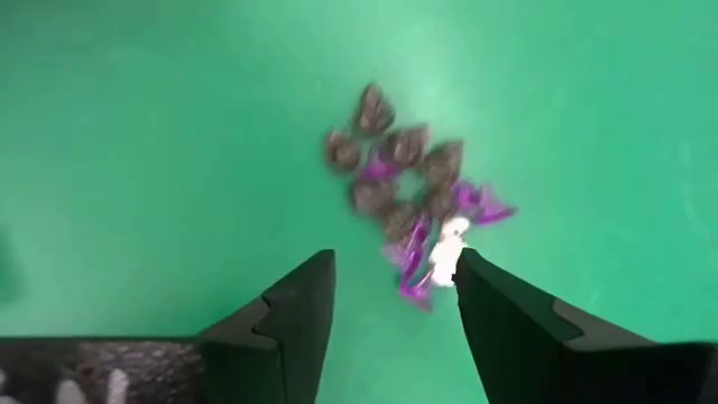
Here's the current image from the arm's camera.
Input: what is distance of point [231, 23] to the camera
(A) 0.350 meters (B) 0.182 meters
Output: B
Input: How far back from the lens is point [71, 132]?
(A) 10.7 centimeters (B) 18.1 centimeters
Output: B
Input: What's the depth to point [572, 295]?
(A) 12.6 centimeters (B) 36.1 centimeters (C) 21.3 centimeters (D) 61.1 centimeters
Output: C
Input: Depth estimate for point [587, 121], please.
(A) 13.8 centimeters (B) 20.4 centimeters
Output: B
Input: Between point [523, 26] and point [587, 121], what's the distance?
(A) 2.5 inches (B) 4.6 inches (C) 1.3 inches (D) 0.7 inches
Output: A
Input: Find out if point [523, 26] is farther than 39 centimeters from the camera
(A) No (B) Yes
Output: A
